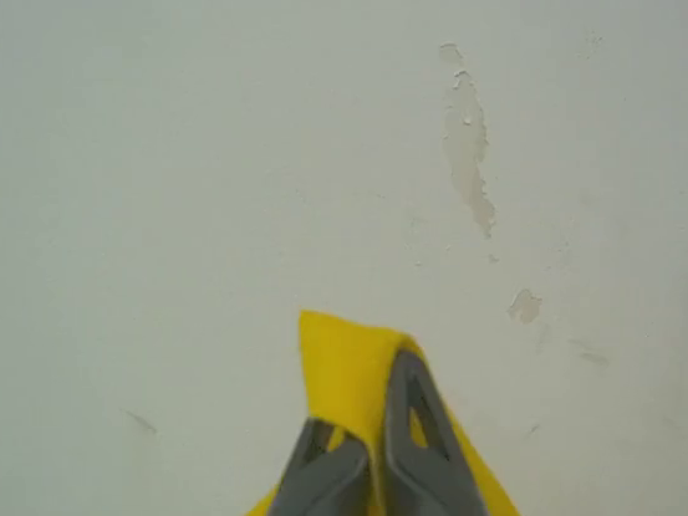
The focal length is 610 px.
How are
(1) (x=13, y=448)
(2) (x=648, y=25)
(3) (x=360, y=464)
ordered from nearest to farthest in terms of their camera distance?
(3) (x=360, y=464) → (1) (x=13, y=448) → (2) (x=648, y=25)

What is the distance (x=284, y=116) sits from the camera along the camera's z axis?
255 millimetres

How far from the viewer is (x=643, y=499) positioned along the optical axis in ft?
0.985

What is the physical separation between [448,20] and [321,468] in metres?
0.235

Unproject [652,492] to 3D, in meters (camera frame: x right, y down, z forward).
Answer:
(0.165, 0.126, 0.301)

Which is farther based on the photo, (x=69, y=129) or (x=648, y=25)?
(x=648, y=25)

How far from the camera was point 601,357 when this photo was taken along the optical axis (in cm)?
29.0

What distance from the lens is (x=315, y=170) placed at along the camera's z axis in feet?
0.846

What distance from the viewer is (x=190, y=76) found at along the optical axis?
0.248m

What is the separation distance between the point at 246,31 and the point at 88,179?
83 mm

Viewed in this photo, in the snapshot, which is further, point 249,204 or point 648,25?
point 648,25

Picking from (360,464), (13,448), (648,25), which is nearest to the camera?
(360,464)

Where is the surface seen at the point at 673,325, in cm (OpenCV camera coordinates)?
(17.0, 3.4, 29.8)

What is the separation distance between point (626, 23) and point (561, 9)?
0.035 metres

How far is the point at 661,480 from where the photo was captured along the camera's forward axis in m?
0.303

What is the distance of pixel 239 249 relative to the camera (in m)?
0.252

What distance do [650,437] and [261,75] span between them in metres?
0.258

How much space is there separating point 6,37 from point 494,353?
231 mm

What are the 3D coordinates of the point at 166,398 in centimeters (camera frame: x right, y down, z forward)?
(-7.1, 5.7, 24.7)

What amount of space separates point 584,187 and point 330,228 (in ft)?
0.404

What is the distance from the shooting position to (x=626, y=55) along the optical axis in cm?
28.7

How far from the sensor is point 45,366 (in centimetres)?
23.8
